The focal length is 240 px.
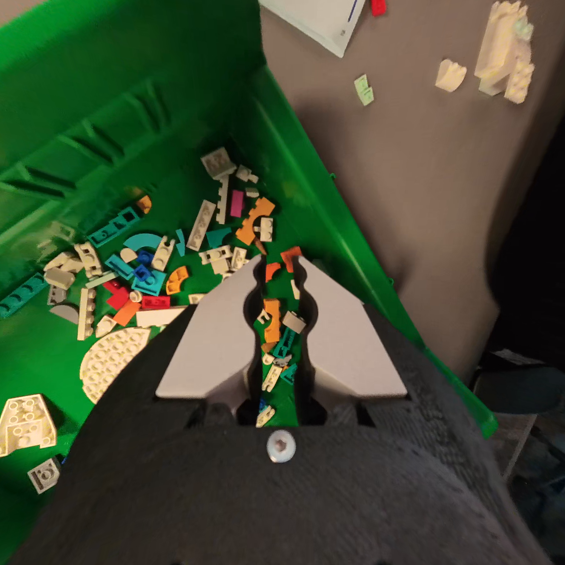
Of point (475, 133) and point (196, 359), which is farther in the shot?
point (475, 133)

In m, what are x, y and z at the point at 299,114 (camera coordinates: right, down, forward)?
(0.011, -0.114, 0.163)

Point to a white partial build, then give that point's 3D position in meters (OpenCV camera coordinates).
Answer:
(502, 54), at (0.162, -0.168, 0.176)

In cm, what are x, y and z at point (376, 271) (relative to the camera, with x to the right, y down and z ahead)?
(5.7, -0.7, 14.5)

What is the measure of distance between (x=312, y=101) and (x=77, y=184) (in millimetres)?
148

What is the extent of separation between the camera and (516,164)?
221mm

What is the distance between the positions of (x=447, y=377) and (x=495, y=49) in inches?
9.45

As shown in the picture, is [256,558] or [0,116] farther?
[0,116]

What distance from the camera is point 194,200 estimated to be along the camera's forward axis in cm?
15.4

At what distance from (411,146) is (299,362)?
194mm

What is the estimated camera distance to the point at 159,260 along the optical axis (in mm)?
151

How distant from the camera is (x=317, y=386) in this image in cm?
7.2

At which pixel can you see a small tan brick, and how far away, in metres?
[293,321], 0.183 metres

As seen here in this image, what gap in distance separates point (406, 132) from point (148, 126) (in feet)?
0.60

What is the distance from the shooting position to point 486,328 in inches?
10.08

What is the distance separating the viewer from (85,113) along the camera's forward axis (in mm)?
72

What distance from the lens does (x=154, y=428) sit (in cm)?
5.7

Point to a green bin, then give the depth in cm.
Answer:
[338, 243], 13.8 cm

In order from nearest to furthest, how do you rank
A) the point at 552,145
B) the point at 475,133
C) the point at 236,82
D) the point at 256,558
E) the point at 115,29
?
1. the point at 256,558
2. the point at 115,29
3. the point at 236,82
4. the point at 475,133
5. the point at 552,145

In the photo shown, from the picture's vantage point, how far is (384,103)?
6.96 inches
